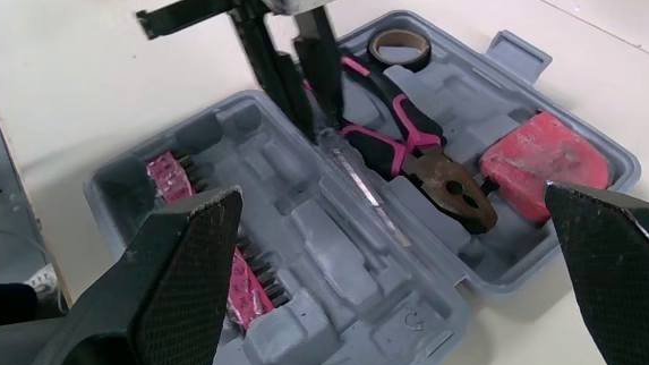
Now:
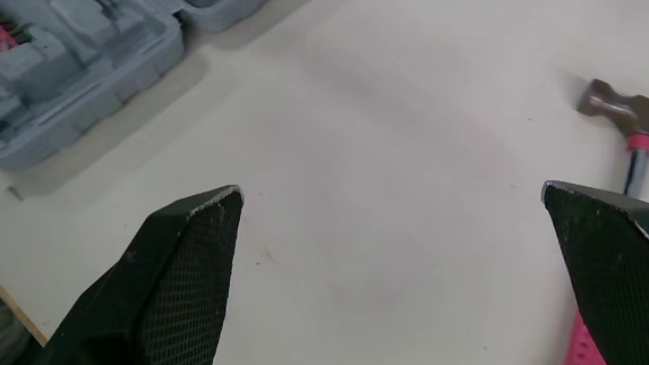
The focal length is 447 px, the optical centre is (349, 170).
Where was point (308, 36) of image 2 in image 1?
hidden
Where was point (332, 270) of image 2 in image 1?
out of view
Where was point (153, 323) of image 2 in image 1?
on the gripper
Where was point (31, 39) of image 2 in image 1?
[286, 297]
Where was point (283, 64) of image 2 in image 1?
out of view
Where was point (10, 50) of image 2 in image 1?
[265, 315]
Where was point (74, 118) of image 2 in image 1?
out of view
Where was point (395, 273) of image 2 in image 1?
out of view
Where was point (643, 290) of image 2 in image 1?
on the gripper
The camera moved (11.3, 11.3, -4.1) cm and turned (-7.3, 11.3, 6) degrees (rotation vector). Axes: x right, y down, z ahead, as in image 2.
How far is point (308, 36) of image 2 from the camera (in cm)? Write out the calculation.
Match in image 1: hidden, so can't triangulate
Depth by eye ≈ 26.3 cm
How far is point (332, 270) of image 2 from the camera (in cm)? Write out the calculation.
Match in image 1: out of view, so can't triangulate
Depth by eye ≈ 20.0 cm
